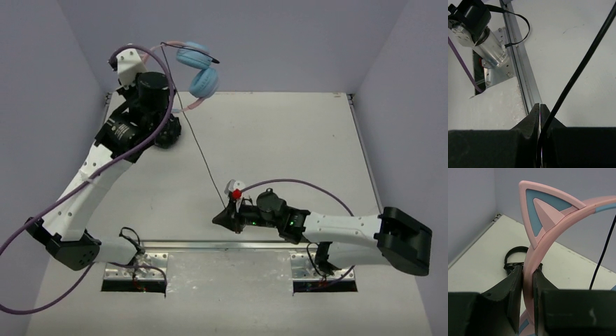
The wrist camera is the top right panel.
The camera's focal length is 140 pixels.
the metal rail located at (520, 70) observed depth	36.0 cm
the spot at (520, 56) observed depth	38.2 cm
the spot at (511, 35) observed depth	43.0 cm
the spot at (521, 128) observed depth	8.4 cm
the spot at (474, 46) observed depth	32.2 cm
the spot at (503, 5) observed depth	51.6 cm
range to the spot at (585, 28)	35.0 cm
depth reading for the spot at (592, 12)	36.4 cm
